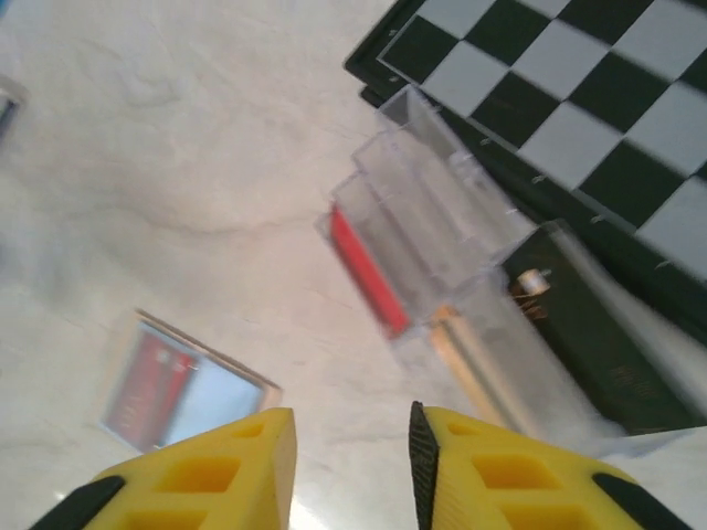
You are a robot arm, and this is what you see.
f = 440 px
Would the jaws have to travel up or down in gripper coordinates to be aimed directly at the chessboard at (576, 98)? up
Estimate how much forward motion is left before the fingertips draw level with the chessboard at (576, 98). 20.5 centimetres
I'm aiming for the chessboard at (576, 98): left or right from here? right
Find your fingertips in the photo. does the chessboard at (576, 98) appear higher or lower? higher
